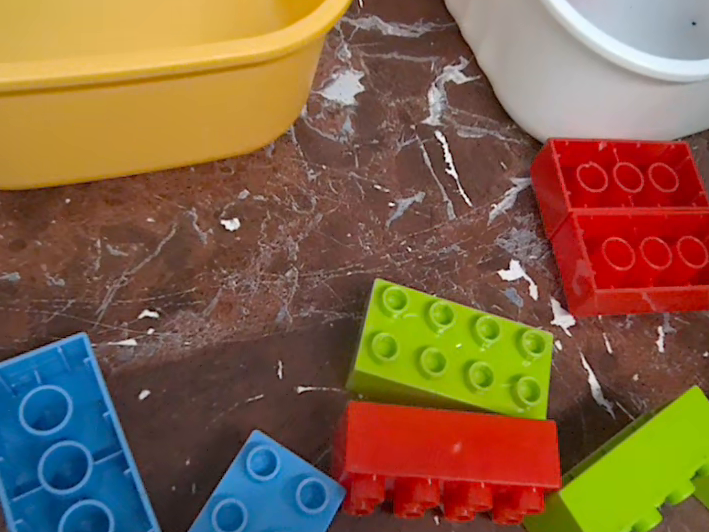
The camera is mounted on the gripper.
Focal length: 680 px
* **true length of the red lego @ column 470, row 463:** 2.6 in
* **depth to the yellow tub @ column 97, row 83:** 7.3 in
